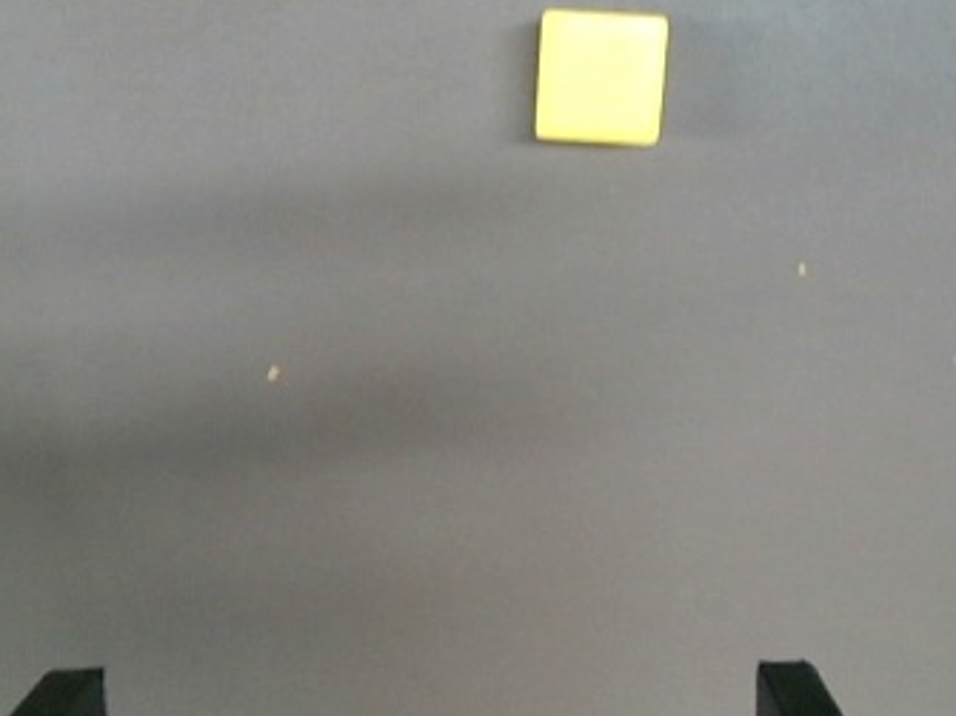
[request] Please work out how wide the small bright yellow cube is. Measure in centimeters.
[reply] 4.8 cm
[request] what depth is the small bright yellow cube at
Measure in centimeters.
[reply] 43.2 cm
